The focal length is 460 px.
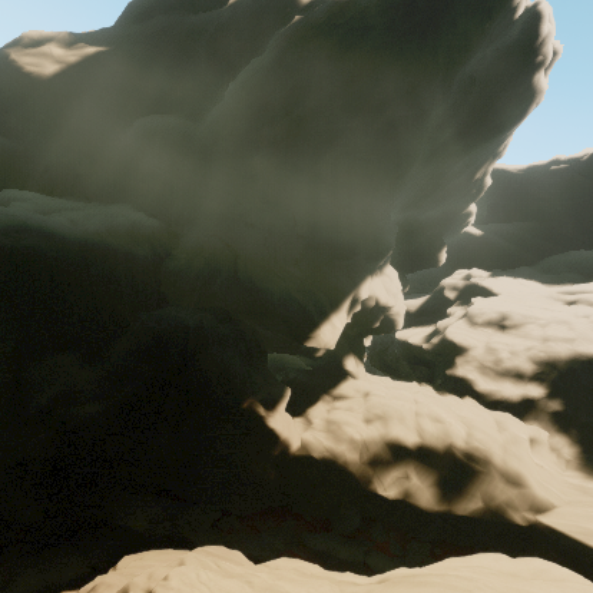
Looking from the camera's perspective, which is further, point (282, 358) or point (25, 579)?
point (282, 358)

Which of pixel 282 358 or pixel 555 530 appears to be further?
pixel 282 358

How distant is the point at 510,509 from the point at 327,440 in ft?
29.2

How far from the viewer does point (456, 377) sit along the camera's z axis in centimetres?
2836

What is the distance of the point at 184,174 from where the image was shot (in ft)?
96.5

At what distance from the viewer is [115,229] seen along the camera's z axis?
83.8 ft

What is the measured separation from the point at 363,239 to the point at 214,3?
1145 inches

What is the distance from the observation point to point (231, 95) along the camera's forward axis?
29.4 meters

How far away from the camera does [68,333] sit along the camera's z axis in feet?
68.1

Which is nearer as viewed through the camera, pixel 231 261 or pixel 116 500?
pixel 116 500

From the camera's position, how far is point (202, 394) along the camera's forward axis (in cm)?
1985

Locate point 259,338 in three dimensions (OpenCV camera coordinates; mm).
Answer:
(-2102, 2442, 25644)

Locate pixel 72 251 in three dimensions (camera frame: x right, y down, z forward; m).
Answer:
(-11.03, -2.16, 22.21)

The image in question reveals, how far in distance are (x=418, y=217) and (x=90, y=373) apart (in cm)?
3028

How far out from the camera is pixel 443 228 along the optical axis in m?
42.4

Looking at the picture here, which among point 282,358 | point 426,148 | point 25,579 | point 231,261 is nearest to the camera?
point 25,579

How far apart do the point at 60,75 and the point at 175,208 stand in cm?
1371

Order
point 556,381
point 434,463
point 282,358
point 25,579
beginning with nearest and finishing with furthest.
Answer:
point 25,579
point 434,463
point 556,381
point 282,358

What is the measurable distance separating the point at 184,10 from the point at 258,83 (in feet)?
58.3

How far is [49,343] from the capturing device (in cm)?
2014

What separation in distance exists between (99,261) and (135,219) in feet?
14.2

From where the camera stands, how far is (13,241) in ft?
65.7

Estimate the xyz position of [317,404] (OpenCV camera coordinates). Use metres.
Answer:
(1.14, 6.21, 25.75)
